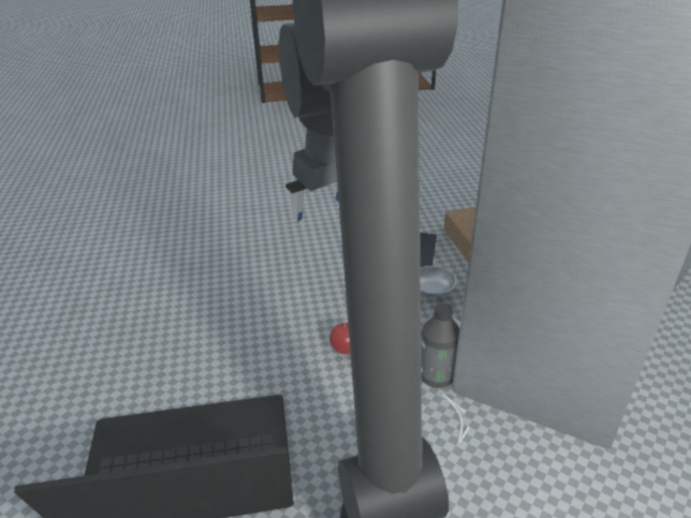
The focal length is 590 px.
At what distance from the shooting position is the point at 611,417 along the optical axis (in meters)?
0.888

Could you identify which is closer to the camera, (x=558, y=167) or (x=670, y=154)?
(x=670, y=154)

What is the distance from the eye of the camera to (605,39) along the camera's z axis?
627 mm

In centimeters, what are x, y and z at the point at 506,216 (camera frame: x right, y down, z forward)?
(21.8, -5.8, 79.4)

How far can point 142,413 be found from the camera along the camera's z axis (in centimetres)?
98.5

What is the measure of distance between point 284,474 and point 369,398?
7.47 inches

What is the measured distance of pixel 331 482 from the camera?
887 mm

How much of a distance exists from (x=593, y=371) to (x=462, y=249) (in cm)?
53.7

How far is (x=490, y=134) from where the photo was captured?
0.745 meters

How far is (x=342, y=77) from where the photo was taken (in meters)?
0.496

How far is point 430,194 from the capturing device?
159.7cm

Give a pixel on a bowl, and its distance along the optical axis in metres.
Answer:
[437, 281], 1.277 metres

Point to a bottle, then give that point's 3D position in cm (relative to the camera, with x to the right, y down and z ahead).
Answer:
(439, 348), at (15.7, 14.8, 97.9)

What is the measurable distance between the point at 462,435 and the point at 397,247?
0.501 meters

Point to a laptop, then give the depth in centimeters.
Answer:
[175, 482], 71.7 centimeters

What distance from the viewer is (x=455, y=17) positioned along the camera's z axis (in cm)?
48.0

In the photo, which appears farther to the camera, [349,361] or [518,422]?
[349,361]

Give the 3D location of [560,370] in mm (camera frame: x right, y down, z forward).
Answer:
(325, 168, 887)

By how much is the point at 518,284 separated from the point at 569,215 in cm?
13.6
